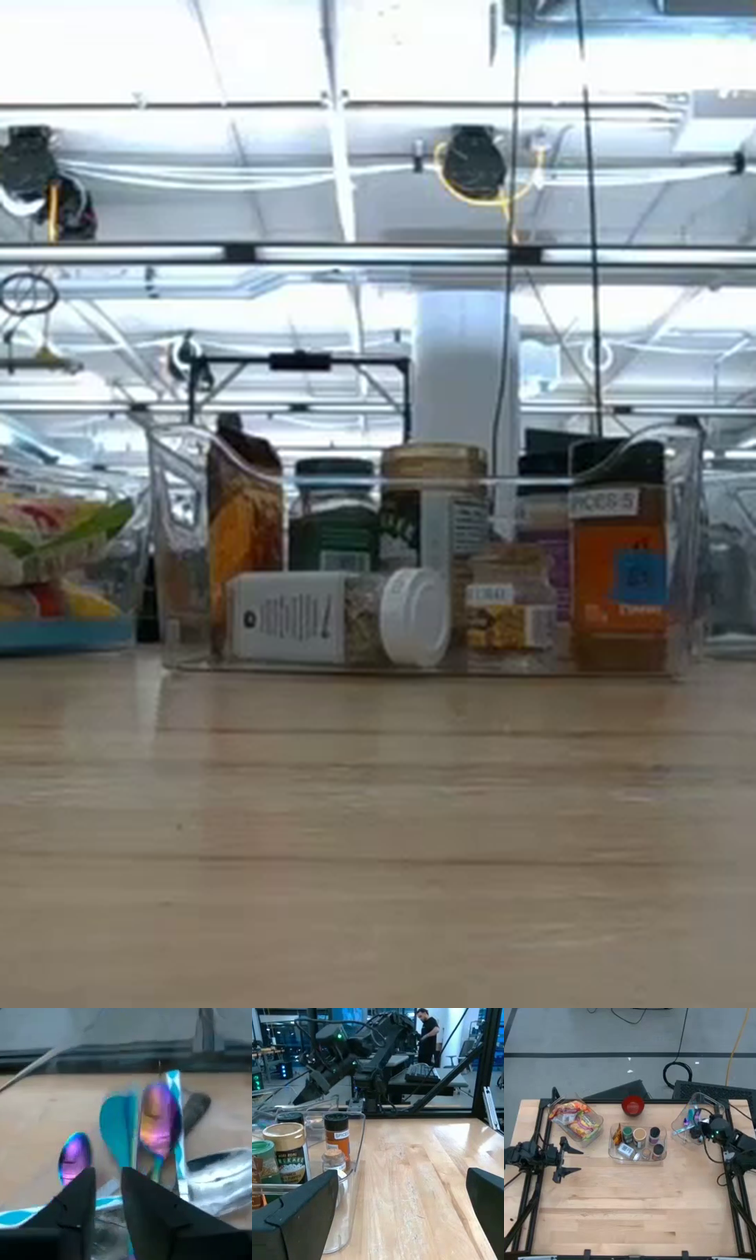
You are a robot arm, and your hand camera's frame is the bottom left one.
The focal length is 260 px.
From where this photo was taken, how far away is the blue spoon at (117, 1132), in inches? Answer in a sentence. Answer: Looking through the camera, the blue spoon at (117, 1132) is about 7.0 inches away.
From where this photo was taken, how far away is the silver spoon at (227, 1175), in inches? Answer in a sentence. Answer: Looking through the camera, the silver spoon at (227, 1175) is about 7.3 inches away.
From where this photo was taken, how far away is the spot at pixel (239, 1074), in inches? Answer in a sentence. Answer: Looking through the camera, the spot at pixel (239, 1074) is about 9.3 inches away.
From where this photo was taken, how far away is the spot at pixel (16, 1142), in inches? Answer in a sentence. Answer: Looking through the camera, the spot at pixel (16, 1142) is about 9.0 inches away.
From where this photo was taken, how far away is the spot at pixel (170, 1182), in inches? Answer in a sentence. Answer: Looking through the camera, the spot at pixel (170, 1182) is about 7.3 inches away.
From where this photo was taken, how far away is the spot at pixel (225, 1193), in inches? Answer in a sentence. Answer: Looking through the camera, the spot at pixel (225, 1193) is about 7.0 inches away.
